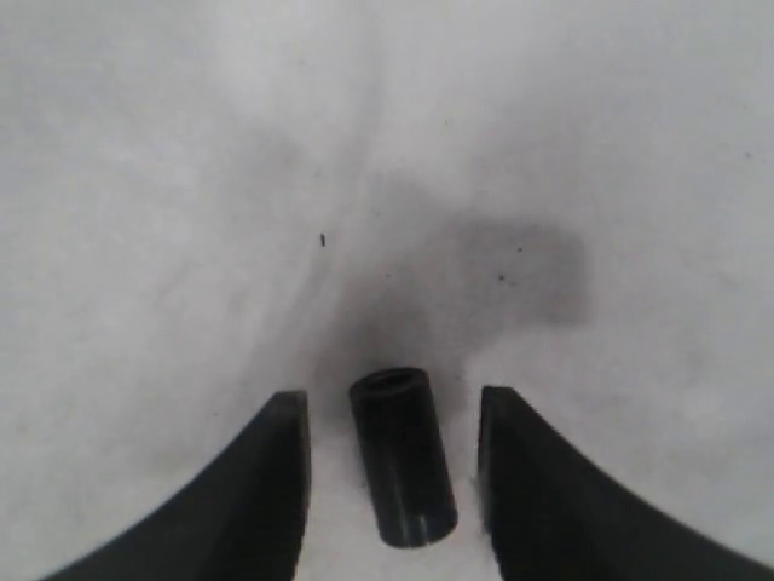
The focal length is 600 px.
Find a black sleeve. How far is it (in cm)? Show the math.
Pixel: (402, 460)
Edges: (365, 466), (443, 449)
Size in the image = sqrt((443 - 365)^2 + (466 - 449)^2) = 80 px
Real size: about 1.7 cm
Distance = focal length * real size / size in the image = 600 * 1.7 / 80 = 12.8 cm
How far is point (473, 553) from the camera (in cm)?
14.4
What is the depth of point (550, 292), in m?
0.141
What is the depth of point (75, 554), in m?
0.127
